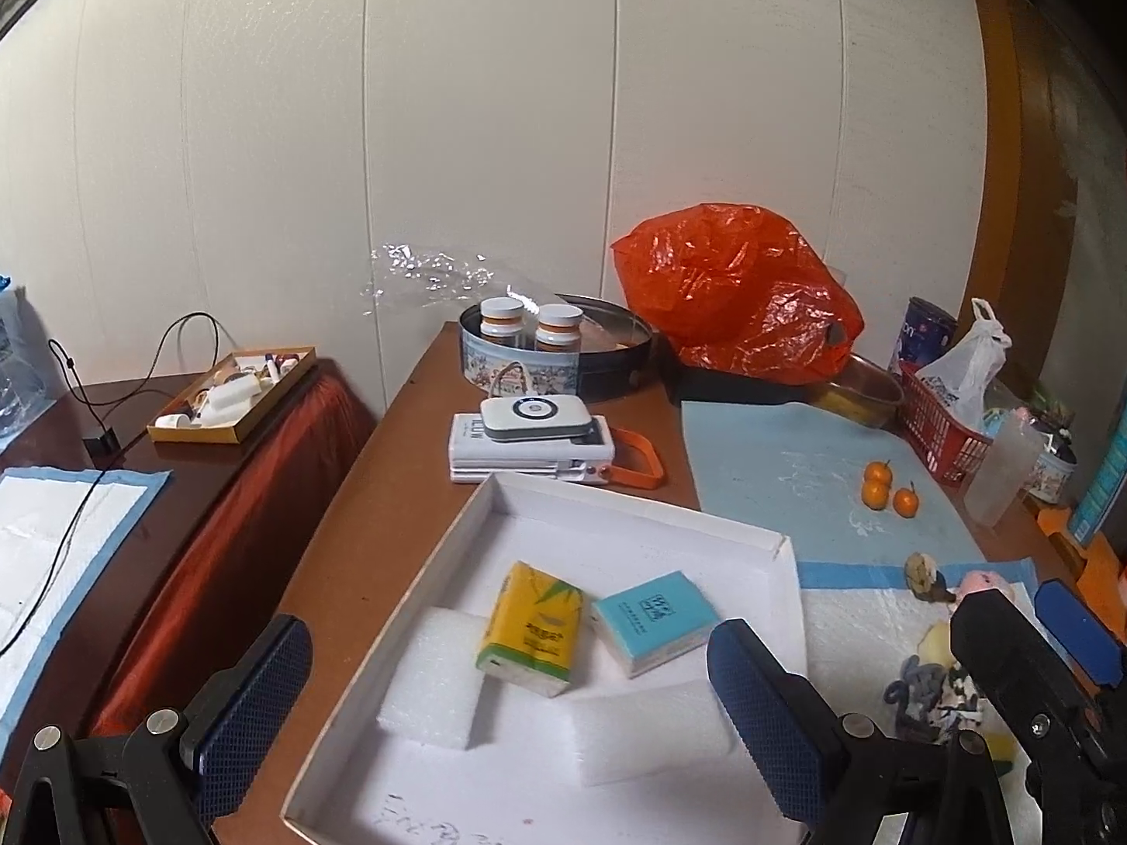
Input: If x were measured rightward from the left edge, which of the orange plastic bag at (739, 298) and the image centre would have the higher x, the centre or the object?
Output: The object.
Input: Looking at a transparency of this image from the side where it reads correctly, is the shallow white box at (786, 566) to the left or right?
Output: Right.
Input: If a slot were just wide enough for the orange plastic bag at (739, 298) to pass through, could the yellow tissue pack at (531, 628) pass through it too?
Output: Yes.
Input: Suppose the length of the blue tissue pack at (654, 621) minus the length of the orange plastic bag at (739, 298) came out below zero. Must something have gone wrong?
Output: No.
